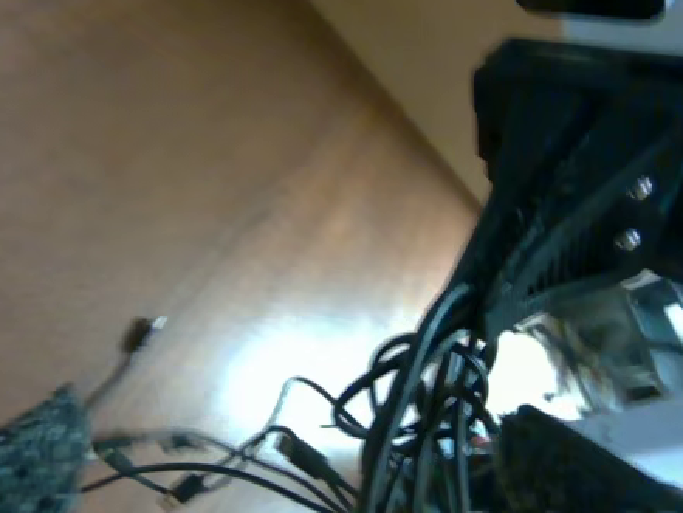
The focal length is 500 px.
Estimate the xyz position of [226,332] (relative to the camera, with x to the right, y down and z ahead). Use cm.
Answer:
(-11.2, 7.4, 48.4)

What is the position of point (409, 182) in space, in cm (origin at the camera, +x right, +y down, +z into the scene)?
(10.9, -12.1, 82.8)

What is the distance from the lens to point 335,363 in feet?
1.870

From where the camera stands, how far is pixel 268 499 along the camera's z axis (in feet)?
1.480

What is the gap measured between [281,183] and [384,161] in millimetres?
239

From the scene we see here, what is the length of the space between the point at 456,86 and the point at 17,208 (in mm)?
688

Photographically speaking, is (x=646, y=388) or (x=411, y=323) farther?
(x=646, y=388)

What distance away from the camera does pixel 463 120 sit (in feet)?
2.881

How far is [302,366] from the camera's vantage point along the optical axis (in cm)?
53.4

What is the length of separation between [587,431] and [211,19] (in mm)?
628

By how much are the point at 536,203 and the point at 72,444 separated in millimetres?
132

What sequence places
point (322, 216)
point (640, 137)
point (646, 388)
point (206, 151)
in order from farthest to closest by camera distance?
point (646, 388), point (322, 216), point (206, 151), point (640, 137)

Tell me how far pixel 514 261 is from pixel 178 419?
35.8cm

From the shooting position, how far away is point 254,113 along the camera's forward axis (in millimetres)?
630

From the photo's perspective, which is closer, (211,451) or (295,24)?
(211,451)

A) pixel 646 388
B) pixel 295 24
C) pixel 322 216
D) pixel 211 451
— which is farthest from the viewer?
pixel 646 388

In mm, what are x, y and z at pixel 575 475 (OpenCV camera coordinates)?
(35, 33, 79)

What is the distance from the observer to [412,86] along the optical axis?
2.850ft

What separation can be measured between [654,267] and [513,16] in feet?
2.253

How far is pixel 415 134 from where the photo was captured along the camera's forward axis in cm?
90.1

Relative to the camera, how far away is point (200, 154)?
1.783 feet

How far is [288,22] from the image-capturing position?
0.761 m

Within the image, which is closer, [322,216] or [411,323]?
[322,216]
